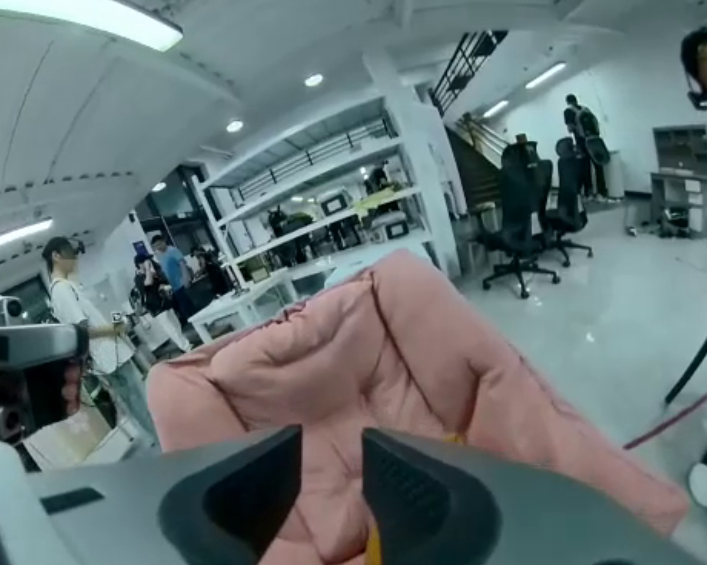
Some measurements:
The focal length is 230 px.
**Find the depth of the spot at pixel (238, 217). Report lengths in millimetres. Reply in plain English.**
The depth of the spot at pixel (238, 217) is 2181 mm.

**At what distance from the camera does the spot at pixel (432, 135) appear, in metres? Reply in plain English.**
The camera is separated from the spot at pixel (432, 135) by 3.379 m.

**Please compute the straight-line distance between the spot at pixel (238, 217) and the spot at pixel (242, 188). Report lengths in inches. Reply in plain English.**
The 3D distance between the spot at pixel (238, 217) and the spot at pixel (242, 188) comes to 19.9 in.

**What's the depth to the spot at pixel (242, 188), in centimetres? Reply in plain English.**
Looking through the camera, the spot at pixel (242, 188) is about 243.8 cm away.

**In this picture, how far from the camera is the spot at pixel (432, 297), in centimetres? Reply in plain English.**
In camera coordinates, the spot at pixel (432, 297) has a depth of 45.1 cm.

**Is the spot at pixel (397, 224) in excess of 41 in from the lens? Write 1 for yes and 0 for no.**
1

